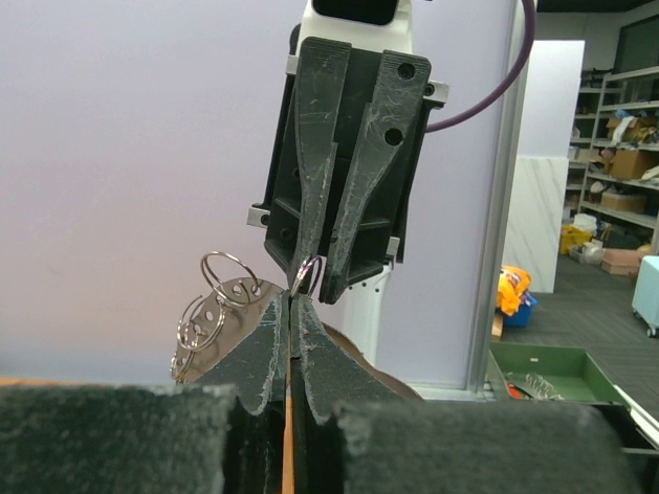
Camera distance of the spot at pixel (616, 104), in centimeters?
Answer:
556.3 cm
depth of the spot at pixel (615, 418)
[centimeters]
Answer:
73.1 cm
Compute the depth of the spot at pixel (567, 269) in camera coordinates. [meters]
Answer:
4.678 m
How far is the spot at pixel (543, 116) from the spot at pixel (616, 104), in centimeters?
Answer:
250.2 cm
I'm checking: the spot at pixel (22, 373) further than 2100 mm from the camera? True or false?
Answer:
False
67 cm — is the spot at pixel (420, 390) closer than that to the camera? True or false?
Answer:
False
